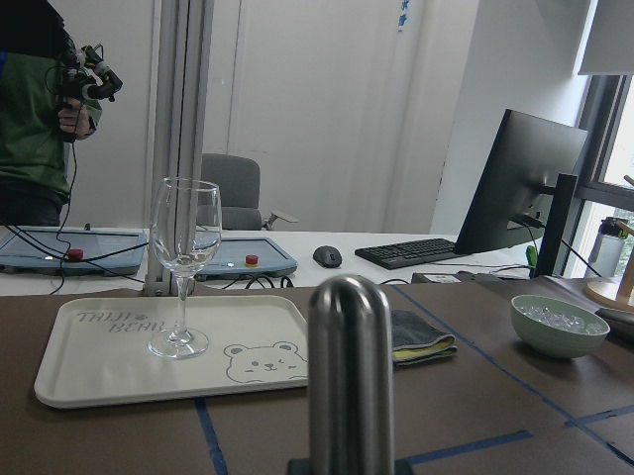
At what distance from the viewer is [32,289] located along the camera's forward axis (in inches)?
34.01

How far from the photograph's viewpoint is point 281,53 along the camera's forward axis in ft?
8.448

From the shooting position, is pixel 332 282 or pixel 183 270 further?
pixel 183 270

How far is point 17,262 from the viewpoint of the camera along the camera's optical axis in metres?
0.922

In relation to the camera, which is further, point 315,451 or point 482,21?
point 482,21

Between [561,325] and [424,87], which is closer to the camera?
[561,325]

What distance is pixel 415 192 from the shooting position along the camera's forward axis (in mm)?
2573

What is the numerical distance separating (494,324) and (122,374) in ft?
1.866

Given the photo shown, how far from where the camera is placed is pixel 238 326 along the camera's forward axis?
0.619 m

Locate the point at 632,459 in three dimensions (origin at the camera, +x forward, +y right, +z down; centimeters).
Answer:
(47.0, 32.4, 22.6)

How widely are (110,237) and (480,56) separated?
1967 millimetres

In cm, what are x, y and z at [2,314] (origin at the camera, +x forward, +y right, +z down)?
(56.3, -38.6, 9.1)

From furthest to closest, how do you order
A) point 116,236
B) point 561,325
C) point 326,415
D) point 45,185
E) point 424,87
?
point 424,87
point 45,185
point 116,236
point 561,325
point 326,415

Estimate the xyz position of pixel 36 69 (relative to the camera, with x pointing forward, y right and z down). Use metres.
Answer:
(1.309, -0.803, -0.488)

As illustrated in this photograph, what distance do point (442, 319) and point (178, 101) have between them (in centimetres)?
51.2

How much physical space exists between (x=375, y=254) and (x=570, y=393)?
81.0 centimetres

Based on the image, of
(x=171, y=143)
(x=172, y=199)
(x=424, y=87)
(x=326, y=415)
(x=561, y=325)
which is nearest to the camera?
(x=326, y=415)

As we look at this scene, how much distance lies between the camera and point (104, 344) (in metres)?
0.526

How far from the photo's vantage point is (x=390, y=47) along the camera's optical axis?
267.5 cm

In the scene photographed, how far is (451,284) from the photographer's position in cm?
92.4

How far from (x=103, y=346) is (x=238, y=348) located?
152mm

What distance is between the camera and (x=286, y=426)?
0.443m

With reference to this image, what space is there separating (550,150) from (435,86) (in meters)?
1.437
